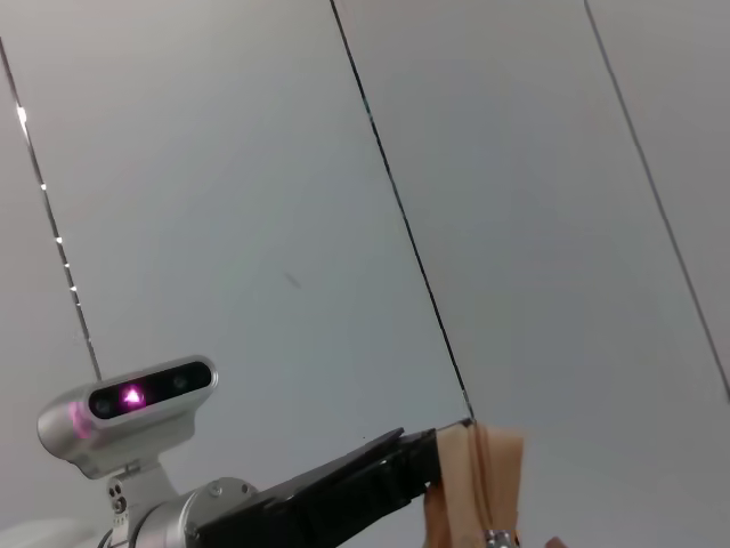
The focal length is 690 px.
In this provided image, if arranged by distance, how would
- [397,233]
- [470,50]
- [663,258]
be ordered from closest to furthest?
[663,258] → [470,50] → [397,233]

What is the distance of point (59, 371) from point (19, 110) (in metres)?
0.288

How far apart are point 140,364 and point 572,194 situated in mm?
486

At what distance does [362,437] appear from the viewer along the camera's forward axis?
0.834 m

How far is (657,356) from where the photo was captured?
599 millimetres

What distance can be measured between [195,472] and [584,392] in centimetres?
42.3

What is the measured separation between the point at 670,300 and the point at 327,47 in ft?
1.787

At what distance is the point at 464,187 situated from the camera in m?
0.787

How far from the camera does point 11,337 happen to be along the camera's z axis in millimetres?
721

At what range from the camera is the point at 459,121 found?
2.538 ft

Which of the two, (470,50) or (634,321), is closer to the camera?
(634,321)

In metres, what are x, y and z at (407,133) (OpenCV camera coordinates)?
(0.043, -0.177, 0.857)

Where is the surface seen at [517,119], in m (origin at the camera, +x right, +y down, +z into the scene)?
(0.145, -0.157, 0.696)

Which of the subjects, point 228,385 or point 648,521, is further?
point 228,385

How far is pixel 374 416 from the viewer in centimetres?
84.4

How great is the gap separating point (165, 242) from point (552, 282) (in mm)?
430

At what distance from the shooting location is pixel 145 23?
2.697 feet

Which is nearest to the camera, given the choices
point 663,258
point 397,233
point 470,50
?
point 663,258

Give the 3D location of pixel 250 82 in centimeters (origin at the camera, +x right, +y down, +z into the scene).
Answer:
(-15.1, -23.8, 85.6)

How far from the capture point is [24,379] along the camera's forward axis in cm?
71.9

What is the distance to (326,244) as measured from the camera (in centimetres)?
85.7

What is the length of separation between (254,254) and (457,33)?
1.115 feet
